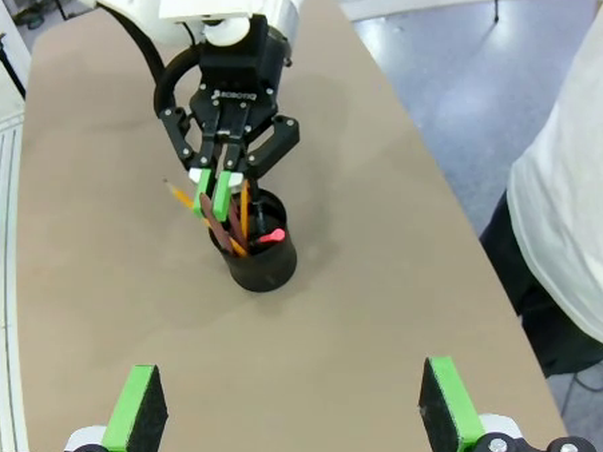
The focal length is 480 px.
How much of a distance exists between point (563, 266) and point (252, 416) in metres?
0.448

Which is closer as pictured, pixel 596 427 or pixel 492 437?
pixel 492 437

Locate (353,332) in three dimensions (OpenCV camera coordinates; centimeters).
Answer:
(5.9, 11.9, 53.3)

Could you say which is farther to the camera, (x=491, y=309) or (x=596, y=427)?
(x=596, y=427)

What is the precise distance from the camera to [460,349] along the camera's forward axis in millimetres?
512

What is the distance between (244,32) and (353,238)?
0.968 feet

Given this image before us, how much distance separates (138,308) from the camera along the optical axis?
1.847ft

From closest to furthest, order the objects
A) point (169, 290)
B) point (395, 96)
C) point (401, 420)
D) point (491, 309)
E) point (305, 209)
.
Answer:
point (401, 420)
point (491, 309)
point (169, 290)
point (305, 209)
point (395, 96)

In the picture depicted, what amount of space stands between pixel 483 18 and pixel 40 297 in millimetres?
2440

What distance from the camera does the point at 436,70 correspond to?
6.789 feet

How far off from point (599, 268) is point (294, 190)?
409mm

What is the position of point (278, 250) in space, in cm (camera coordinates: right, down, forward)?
(-2.3, 2.5, 49.9)

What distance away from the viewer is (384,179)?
0.633 meters

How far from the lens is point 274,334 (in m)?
0.536

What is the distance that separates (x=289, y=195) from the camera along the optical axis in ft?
2.063

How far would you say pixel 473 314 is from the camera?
1.741ft

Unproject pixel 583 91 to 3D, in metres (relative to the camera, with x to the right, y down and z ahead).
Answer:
(0.325, -0.155, 0.480)

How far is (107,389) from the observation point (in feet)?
1.678

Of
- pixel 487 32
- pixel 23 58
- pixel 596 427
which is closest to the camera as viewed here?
pixel 596 427

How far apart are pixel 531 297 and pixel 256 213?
1.633ft

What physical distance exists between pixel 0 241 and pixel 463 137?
65.86 inches

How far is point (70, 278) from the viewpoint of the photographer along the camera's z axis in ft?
1.931

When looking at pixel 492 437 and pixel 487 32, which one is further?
pixel 487 32
